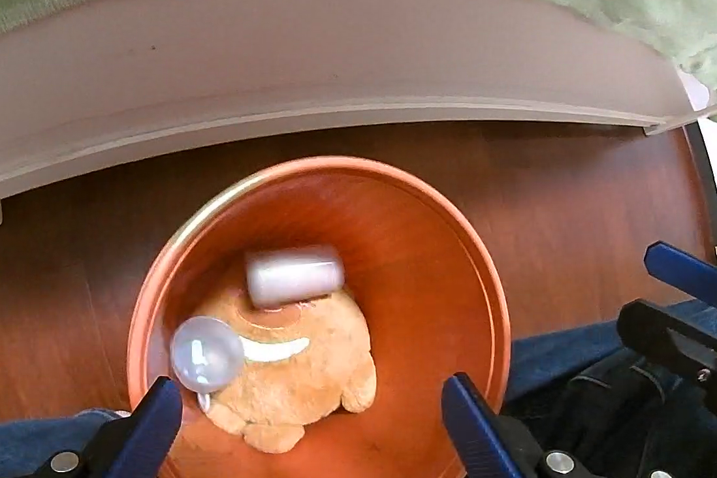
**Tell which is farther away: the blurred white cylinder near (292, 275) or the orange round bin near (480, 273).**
My answer is the blurred white cylinder.

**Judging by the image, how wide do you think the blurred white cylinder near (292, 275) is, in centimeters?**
Best guess: 4.8 cm.

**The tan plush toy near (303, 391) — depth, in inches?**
Roughly 14.0 in.

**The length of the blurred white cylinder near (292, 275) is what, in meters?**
Approximately 0.086 m.

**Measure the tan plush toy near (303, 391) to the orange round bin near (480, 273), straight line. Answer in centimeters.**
Roughly 18.8 cm in a straight line.

